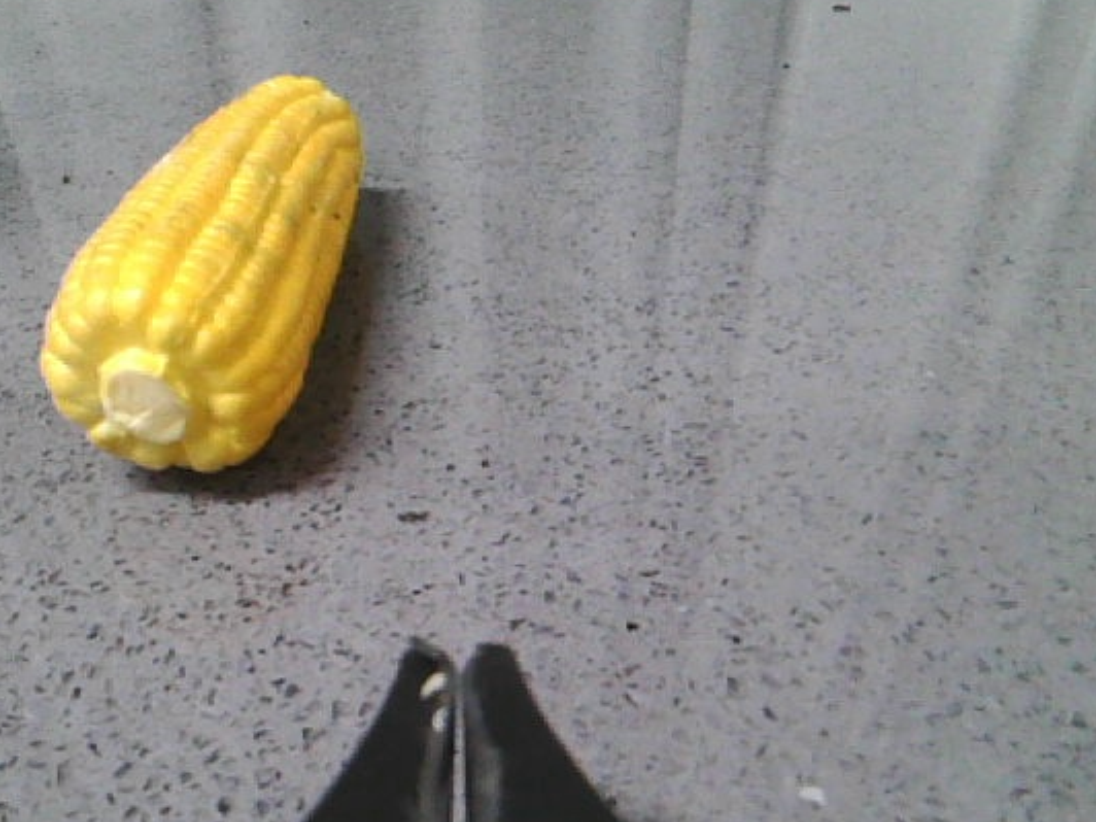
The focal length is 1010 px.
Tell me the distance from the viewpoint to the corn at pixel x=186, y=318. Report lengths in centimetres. 18.7 centimetres
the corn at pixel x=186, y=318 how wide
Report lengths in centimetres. 5.0 centimetres
